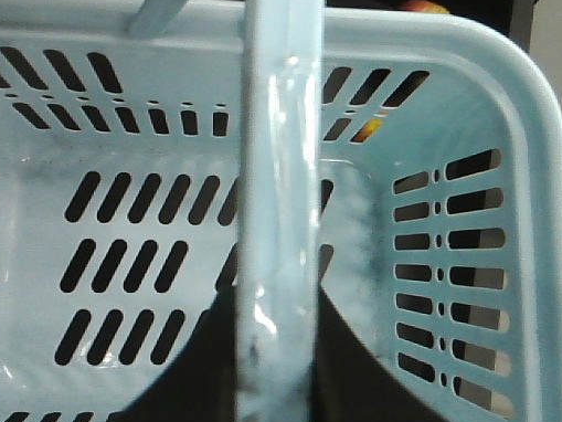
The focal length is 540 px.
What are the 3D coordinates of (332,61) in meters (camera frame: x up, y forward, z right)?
(0.060, 0.217, 0.020)

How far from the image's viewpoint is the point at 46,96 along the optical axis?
0.264 m

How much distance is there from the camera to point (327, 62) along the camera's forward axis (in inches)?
8.63

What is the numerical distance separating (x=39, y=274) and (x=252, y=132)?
0.263 meters

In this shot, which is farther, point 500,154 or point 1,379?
point 1,379

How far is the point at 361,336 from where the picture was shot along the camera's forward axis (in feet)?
1.082

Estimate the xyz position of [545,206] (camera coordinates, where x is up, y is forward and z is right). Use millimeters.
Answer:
(2, 213, 100)

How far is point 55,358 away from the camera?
0.313 metres

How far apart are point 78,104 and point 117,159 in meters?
0.065

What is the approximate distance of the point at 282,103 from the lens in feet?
0.311

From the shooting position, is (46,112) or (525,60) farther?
(46,112)

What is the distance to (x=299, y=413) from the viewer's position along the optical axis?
8.3 cm

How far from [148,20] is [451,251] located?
175 mm

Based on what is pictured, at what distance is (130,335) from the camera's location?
320 mm

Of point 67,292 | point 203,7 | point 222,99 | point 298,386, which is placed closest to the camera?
point 298,386

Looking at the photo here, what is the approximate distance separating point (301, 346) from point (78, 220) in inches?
10.49

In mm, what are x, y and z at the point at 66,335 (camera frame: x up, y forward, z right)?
(-71, 315, -122)

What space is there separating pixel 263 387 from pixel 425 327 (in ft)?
0.744

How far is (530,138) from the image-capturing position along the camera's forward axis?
8.61 inches

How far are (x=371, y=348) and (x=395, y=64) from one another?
0.177 meters

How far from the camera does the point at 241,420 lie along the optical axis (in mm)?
76

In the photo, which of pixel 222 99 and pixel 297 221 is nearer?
pixel 297 221

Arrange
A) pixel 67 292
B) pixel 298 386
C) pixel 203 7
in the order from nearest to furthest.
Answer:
1. pixel 298 386
2. pixel 203 7
3. pixel 67 292
